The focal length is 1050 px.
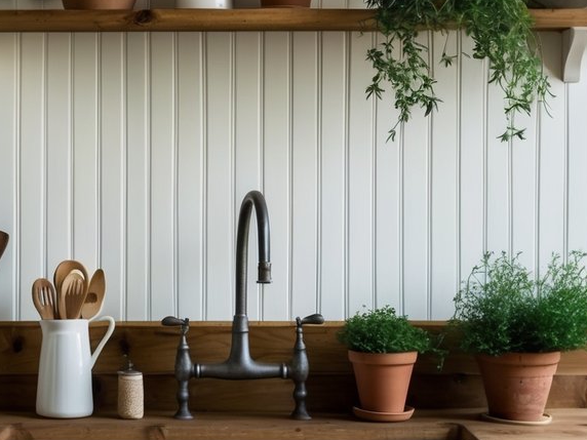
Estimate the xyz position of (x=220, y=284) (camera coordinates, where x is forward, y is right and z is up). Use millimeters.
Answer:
(2145, -151, -132)

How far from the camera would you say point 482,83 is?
2.16 meters

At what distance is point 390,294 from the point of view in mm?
2168

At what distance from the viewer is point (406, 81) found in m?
1.98

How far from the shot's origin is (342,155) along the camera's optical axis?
2.15 meters

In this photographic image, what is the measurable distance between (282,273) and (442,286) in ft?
1.08

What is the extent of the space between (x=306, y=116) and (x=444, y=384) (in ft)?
1.99

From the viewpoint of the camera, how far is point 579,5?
2.09 meters

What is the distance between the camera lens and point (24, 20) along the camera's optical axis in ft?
6.31

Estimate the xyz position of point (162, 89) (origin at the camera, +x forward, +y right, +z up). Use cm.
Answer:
(212, -27, 27)

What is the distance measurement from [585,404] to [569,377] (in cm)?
6

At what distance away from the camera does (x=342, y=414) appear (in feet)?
6.79

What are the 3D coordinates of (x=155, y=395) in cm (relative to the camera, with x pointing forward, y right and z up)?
(210, -28, -35)

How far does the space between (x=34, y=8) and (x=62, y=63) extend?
0.12 meters

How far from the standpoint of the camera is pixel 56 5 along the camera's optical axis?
2.11 m

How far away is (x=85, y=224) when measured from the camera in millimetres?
2120

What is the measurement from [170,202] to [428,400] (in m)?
0.65

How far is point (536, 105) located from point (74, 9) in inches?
37.5
